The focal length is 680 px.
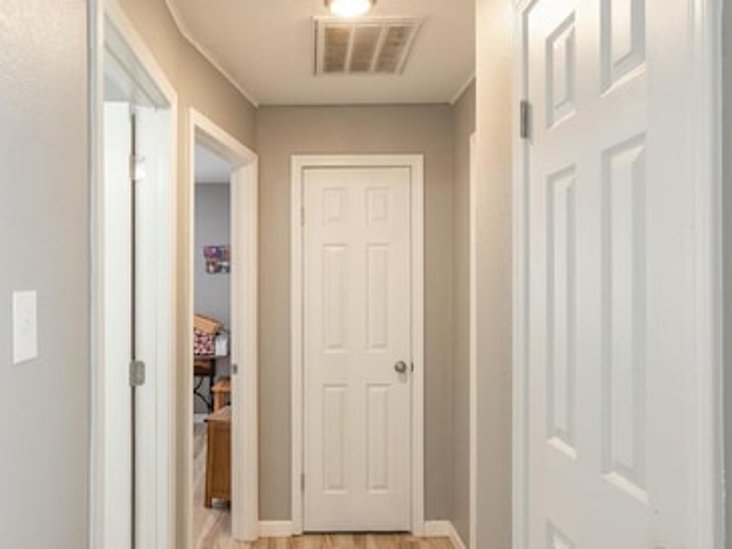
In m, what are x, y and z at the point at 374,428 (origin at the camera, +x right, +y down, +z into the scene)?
(0.05, 0.86, 3.71)

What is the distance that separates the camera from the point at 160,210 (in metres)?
2.41

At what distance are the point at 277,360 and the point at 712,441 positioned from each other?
9.90 feet

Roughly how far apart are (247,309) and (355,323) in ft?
1.95

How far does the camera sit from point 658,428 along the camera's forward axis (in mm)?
1007

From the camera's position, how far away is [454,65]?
126 inches

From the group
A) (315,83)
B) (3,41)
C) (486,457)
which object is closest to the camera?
(3,41)

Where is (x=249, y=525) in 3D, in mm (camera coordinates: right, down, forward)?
(-628, 1352, 3568)

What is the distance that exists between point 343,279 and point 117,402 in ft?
5.48

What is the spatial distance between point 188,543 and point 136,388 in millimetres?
720

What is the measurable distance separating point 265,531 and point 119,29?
2.72 meters

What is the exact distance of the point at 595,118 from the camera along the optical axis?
1.26 meters

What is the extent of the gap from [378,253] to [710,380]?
2933mm

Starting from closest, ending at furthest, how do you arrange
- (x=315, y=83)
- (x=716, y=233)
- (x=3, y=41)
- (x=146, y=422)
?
(x=716, y=233) < (x=3, y=41) < (x=146, y=422) < (x=315, y=83)

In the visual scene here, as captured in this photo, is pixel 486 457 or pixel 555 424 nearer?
pixel 555 424

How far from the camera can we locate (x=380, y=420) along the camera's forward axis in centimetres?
371

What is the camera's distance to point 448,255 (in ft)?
12.2

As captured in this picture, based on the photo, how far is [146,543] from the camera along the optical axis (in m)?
2.30

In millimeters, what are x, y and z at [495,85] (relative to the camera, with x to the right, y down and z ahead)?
(362, -522, 1929)

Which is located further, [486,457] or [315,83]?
[315,83]

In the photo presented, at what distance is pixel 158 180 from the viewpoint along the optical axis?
7.95 ft

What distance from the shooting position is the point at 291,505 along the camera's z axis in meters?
3.67

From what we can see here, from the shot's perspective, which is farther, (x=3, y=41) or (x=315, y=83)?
(x=315, y=83)
